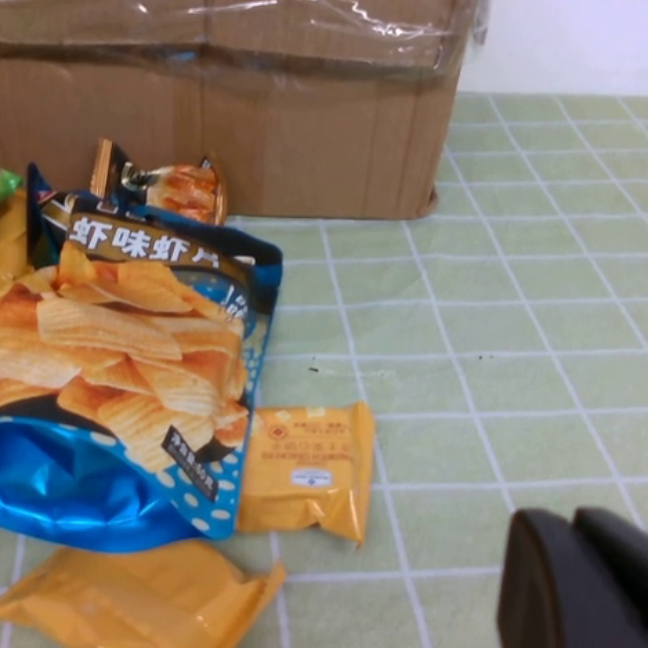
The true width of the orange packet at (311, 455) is 5.0 cm.
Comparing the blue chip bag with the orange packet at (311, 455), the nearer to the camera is the blue chip bag.
